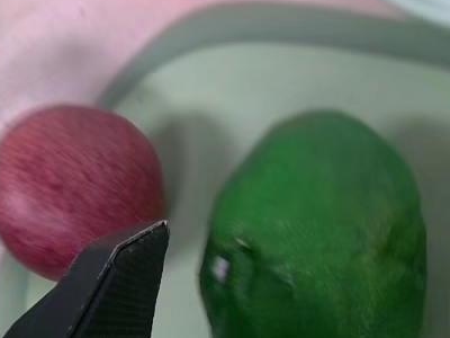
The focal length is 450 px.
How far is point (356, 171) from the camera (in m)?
0.097
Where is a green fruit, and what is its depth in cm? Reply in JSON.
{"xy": [313, 266], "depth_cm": 8.7}
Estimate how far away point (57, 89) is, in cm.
26.4
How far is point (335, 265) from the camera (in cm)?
8.7
